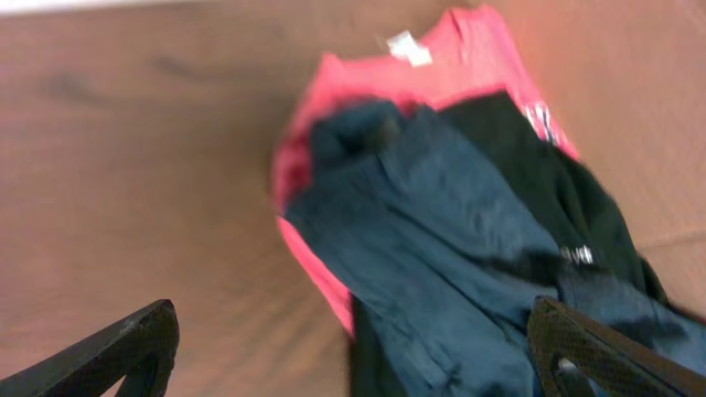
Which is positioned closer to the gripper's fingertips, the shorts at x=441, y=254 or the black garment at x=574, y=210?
The shorts
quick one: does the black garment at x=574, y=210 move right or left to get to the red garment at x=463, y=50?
Left
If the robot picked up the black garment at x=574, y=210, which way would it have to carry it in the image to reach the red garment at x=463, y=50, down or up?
Up
